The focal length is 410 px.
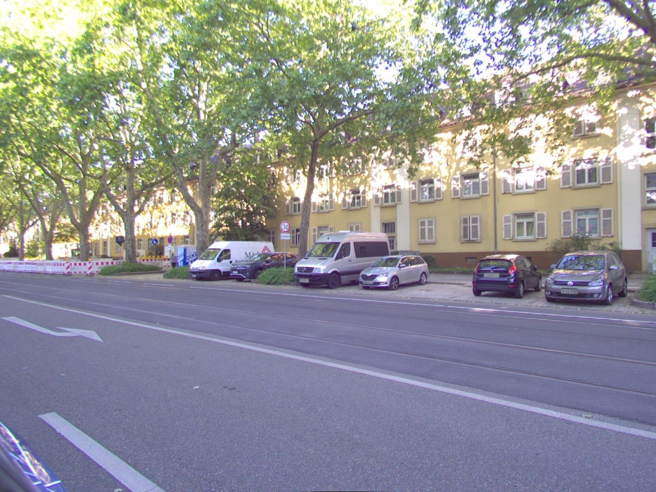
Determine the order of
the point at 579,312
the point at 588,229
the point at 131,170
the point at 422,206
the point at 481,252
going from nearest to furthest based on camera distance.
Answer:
the point at 579,312 < the point at 588,229 < the point at 481,252 < the point at 422,206 < the point at 131,170

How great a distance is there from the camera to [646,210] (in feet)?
69.8

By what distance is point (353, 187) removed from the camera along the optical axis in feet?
113

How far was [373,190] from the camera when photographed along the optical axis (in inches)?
1297

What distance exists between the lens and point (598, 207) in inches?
899

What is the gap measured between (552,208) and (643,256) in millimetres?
5289

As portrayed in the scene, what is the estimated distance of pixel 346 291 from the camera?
17.7m

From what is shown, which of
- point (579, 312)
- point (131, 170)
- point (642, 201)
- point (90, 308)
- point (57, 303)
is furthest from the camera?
point (131, 170)

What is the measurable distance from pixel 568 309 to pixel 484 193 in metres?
17.4

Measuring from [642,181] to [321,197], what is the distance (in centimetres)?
2367

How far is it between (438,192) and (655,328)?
893 inches

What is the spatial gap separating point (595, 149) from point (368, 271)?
1598 cm

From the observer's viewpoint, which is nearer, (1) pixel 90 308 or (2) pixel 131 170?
(1) pixel 90 308

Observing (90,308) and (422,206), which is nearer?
(90,308)

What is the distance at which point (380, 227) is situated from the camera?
32511mm

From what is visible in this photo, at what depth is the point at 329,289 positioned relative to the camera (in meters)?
18.4

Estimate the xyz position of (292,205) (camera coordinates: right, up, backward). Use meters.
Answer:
(-3.40, 3.79, -39.46)

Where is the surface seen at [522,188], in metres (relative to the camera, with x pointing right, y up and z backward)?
(12.63, 3.62, -26.11)

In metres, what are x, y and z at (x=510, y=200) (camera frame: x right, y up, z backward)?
(11.83, 2.88, -26.09)

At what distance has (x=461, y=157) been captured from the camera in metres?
28.2

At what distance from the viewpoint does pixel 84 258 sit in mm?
41502

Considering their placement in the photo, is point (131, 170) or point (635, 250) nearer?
point (635, 250)

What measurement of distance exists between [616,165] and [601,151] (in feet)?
3.67
